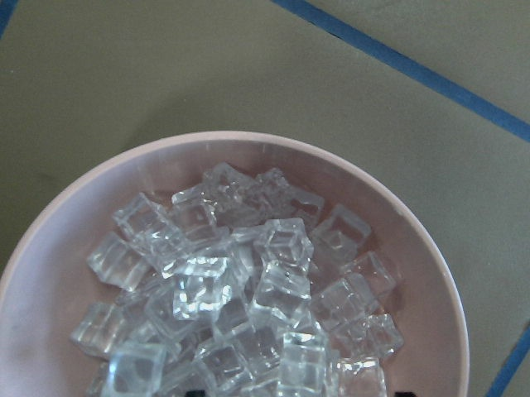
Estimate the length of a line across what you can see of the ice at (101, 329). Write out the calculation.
Physical span ≈ 2.9 cm
Edge pixels: (86, 353), (116, 307)
Span in the image = √((116 − 86)² + (353 − 307)²) = 55 px
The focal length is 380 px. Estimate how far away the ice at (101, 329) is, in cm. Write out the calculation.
Distance from the camera = focal length × physical span / span in the image = 380 × 2.9 / 55 = 20.0 cm
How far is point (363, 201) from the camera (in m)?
0.177
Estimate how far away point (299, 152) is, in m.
0.154
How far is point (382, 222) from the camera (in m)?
0.179
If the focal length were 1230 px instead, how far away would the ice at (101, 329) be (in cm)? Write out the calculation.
Distance from the camera = focal length × physical span / span in the image = 1230 × 2.9 / 55 = 64.9 cm
